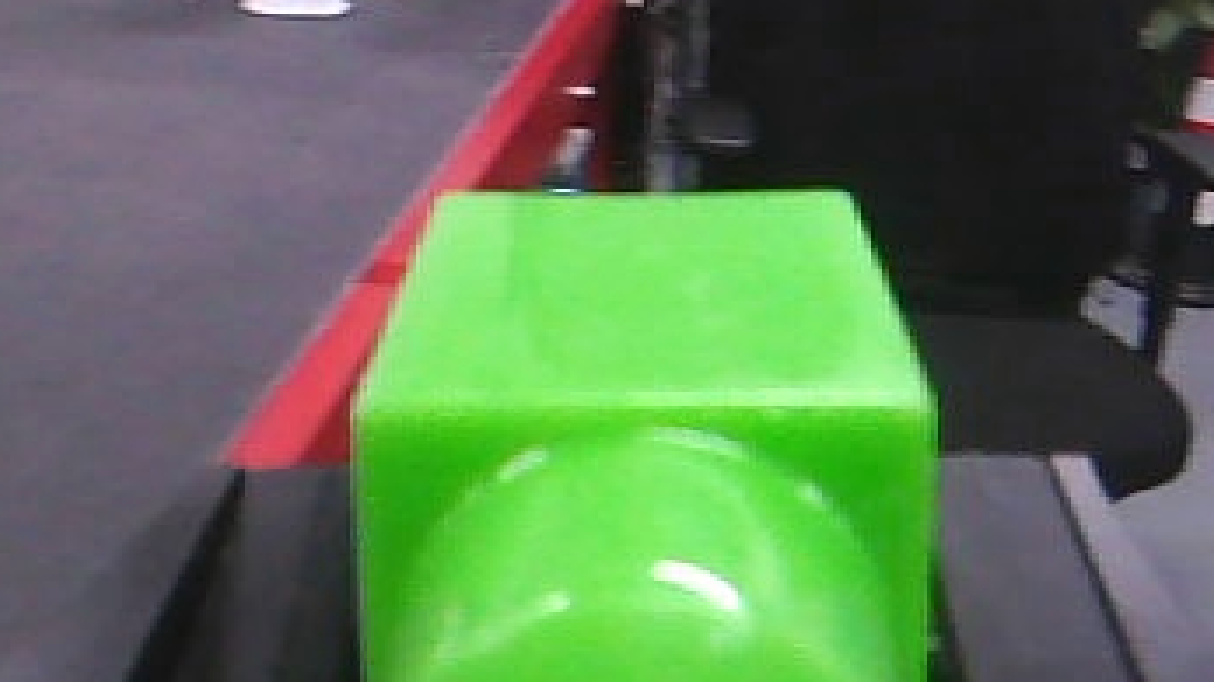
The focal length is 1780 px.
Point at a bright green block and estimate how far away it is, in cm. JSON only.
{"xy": [648, 407], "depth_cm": 9.3}
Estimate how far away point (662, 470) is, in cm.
9.1
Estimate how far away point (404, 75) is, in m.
1.550
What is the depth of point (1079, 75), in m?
2.105
